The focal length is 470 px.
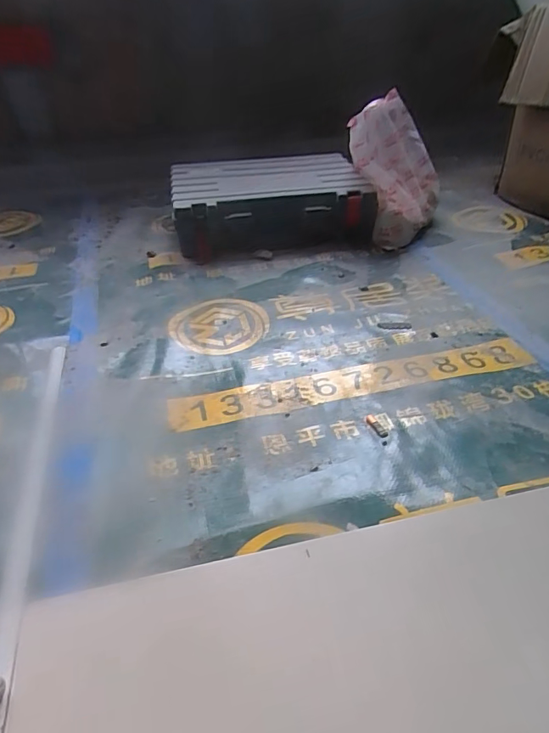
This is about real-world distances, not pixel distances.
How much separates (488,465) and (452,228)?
0.746 meters

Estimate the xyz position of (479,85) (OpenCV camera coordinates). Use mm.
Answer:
(587, -800, 1405)

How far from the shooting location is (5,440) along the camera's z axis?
2.034ft

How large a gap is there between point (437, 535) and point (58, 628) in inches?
13.10

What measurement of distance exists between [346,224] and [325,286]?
20.9cm

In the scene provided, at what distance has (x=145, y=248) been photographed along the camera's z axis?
1067 mm

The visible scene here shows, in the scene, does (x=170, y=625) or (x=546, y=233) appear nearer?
(x=170, y=625)

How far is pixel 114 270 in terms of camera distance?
99.2 cm

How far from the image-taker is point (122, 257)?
1.040 m

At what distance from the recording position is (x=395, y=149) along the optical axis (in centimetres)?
113.4

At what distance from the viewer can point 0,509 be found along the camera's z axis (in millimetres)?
534

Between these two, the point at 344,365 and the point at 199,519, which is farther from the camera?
the point at 344,365

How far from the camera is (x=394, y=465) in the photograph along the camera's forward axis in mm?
561

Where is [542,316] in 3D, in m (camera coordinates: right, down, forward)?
(0.459, -0.084, 0.817)

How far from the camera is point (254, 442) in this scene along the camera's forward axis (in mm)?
603

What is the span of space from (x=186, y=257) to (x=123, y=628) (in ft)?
2.625

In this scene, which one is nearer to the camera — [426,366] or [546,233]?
[426,366]

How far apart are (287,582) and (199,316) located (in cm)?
53.7

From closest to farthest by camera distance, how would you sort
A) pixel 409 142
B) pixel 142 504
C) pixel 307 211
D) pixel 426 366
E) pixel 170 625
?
pixel 170 625
pixel 142 504
pixel 426 366
pixel 307 211
pixel 409 142

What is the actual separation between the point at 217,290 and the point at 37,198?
0.809m

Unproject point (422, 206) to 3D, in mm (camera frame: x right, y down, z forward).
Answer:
(334, -356, 1088)

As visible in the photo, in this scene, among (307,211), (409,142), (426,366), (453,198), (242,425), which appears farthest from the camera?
(453,198)

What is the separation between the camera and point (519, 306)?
842 mm
